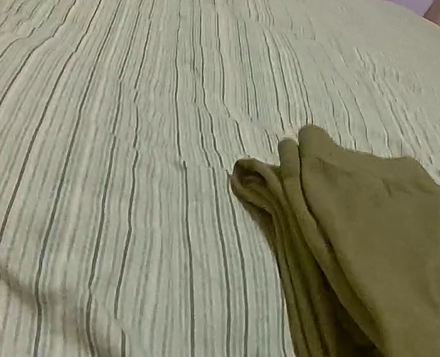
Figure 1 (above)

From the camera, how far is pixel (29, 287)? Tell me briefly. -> It's 20.7 cm away.
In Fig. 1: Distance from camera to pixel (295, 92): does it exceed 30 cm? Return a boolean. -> True
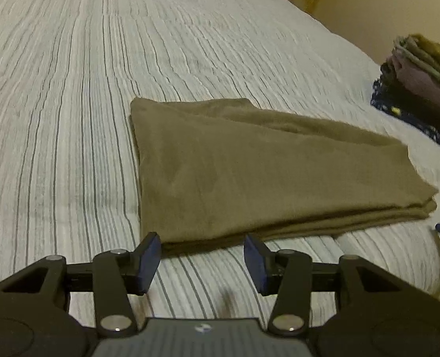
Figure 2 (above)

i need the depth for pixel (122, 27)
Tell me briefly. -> Roughly 53.9 cm.
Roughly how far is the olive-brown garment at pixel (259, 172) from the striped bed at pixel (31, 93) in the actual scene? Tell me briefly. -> Just about 29.7 cm.
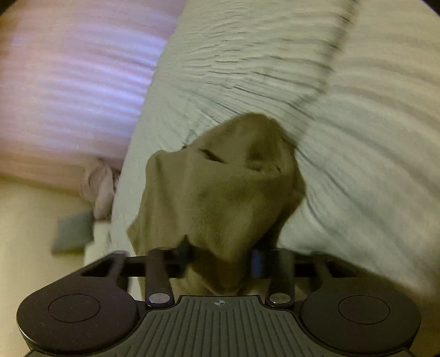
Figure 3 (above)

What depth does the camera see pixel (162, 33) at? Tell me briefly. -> Maybe 134.9 cm.
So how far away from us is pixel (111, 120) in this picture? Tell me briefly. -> It's about 160.6 cm away.
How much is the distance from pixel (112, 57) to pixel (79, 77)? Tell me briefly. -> approx 34.0 cm
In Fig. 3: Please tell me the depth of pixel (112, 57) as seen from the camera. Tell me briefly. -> It's about 130.7 cm away.
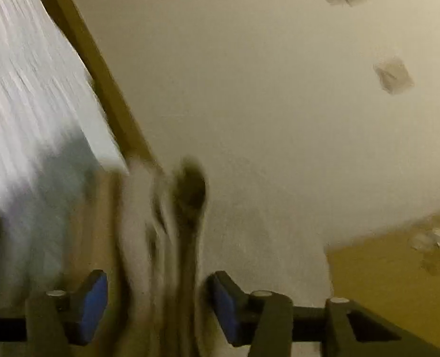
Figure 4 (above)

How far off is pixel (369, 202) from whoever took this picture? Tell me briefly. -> The camera is 117.9 cm from pixel (369, 202).
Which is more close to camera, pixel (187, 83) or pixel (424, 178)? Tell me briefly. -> Pixel (424, 178) is nearer the lens.
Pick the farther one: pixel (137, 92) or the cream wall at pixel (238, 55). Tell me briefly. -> Pixel (137, 92) is deeper.
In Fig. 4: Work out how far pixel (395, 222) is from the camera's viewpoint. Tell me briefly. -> Somewhere near 116.6 cm.
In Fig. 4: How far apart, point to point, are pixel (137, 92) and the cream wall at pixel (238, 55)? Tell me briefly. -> Roughly 44.8 cm in a straight line.
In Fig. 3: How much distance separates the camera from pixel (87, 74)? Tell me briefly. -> It's roughly 129.1 cm from the lens.
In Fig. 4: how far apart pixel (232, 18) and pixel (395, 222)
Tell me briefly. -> My estimate is 90.4 cm.
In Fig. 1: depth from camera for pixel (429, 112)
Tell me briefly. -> Estimated at 71.1 cm.
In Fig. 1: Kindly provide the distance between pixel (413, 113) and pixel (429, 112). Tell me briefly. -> They're about 6.1 cm apart.
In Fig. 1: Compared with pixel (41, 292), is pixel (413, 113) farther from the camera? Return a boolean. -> True
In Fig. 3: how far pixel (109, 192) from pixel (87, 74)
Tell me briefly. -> Around 107.8 cm.
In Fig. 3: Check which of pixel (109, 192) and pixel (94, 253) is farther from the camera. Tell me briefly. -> Pixel (109, 192) is deeper.
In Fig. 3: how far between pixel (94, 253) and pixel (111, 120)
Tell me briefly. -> ~115.1 cm
